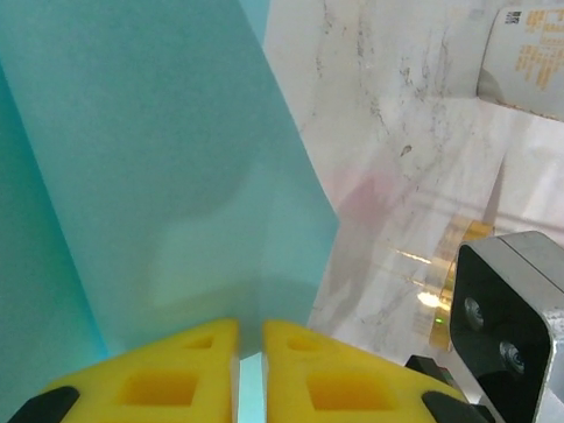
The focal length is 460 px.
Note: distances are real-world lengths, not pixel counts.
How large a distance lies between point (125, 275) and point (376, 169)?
146mm

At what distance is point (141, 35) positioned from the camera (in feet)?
0.219

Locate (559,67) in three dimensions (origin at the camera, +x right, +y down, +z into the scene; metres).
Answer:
(0.173, -0.090, 0.294)

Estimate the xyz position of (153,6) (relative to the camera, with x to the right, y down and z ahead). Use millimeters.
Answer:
(-20, -31, 67)

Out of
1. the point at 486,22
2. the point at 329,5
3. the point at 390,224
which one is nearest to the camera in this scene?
the point at 329,5

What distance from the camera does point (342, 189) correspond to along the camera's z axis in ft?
0.579

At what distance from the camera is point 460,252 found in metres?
0.139

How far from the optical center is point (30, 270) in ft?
0.239

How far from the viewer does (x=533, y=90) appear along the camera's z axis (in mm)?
308

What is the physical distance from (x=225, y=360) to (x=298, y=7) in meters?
0.089

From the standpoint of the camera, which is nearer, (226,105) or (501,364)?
(226,105)

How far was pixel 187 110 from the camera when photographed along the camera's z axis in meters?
0.076

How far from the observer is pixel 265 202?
0.298 feet

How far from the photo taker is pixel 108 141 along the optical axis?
68mm

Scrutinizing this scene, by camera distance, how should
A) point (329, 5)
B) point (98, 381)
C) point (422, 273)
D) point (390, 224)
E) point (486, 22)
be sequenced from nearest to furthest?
point (98, 381) < point (329, 5) < point (390, 224) < point (486, 22) < point (422, 273)

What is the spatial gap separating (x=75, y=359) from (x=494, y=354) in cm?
11.1

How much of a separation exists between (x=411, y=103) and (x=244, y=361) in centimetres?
16.0

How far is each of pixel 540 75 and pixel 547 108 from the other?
2.3 centimetres

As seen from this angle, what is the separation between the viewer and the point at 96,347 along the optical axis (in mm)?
89

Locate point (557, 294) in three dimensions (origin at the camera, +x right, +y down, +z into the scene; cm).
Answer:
(6.6, 2.0, 11.4)

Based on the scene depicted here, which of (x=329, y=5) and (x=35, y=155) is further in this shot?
(x=329, y=5)

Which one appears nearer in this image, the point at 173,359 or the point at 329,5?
the point at 173,359
